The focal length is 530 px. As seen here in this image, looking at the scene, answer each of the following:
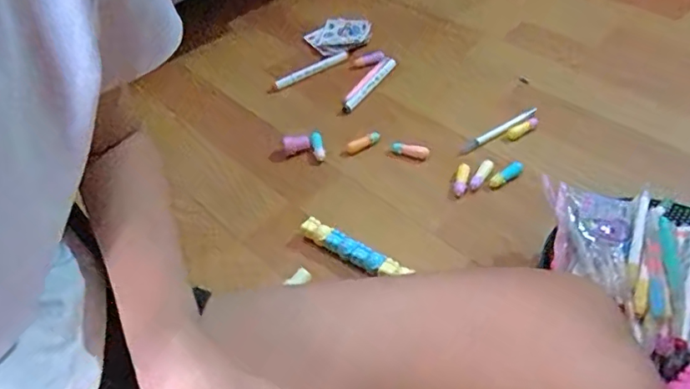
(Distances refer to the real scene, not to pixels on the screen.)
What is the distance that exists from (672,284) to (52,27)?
52.1cm

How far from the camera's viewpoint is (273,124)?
2.653 feet

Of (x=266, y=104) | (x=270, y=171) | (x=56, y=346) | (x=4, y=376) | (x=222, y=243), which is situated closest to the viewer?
(x=4, y=376)

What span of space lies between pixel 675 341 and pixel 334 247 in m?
0.344

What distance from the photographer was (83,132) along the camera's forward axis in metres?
0.285

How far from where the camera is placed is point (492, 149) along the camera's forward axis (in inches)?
28.96

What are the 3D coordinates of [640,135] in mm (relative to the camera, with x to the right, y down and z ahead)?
(420, -84, 749)

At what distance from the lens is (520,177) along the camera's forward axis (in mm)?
682

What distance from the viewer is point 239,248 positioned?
2.086 ft

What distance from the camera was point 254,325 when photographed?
446mm

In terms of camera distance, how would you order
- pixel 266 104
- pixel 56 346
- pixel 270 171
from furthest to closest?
1. pixel 266 104
2. pixel 270 171
3. pixel 56 346

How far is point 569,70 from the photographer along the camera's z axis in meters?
0.837

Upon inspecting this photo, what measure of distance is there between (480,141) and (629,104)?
24.2 centimetres

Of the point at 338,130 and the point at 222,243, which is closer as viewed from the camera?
the point at 222,243

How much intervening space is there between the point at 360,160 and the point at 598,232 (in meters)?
0.320

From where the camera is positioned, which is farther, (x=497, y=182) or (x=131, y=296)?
(x=497, y=182)

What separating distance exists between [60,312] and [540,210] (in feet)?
1.693

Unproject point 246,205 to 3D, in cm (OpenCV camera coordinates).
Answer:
(-12.7, 1.5, 68.5)

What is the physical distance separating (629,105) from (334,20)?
0.500m

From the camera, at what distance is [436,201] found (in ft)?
2.214

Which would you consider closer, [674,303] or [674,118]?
[674,303]

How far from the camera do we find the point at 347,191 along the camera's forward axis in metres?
0.704

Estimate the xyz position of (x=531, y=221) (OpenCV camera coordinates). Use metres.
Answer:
(0.223, 0.033, 0.632)
